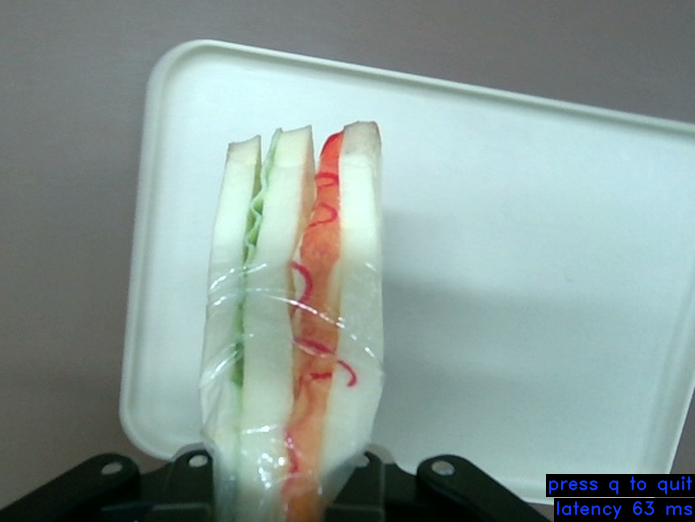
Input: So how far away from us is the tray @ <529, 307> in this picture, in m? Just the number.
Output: 0.331
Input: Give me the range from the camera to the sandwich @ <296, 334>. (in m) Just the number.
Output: 0.114
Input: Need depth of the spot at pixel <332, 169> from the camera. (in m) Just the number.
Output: 0.135
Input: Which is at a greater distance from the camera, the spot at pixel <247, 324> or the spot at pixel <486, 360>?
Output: spot at pixel <486, 360>
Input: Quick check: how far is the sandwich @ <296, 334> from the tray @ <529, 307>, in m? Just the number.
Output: 0.255
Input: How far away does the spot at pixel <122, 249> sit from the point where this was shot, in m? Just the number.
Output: 0.309
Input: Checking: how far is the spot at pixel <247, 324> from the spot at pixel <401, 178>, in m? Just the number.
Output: 0.216
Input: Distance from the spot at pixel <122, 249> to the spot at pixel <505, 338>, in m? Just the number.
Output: 0.258
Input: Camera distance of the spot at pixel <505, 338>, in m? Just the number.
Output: 0.334
